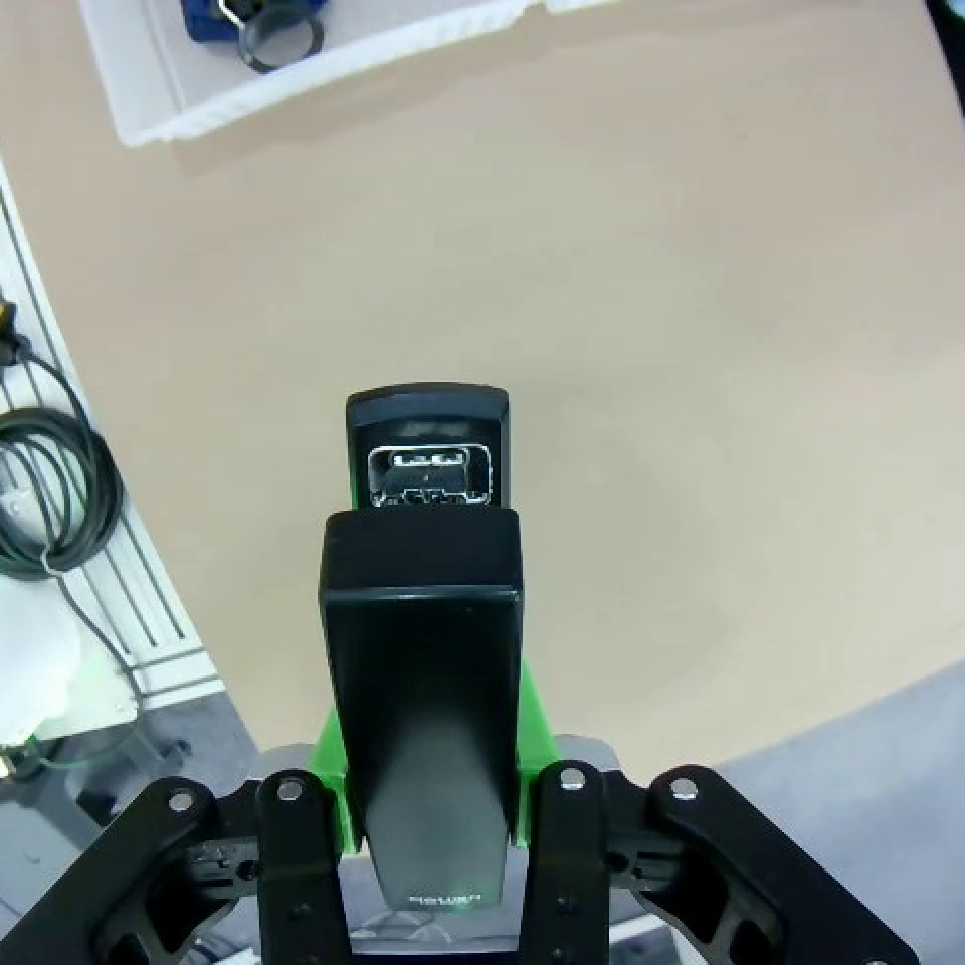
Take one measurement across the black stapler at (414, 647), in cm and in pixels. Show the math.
Physical size: about 2.5 cm
Edge pixels: (328, 647), (519, 647)
Size in pixels = 519 - 328 = 191 px
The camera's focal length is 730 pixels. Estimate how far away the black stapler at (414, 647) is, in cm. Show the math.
Distance from the camera = focal length * physical size / size in pixels = 730 * 2.5 / 191 = 9.6 cm
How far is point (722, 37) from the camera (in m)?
0.34
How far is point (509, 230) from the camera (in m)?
0.38
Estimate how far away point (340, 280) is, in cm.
39.1
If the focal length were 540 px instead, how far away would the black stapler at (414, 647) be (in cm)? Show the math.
Distance from the camera = focal length * physical size / size in pixels = 540 * 2.5 / 191 = 7.1 cm
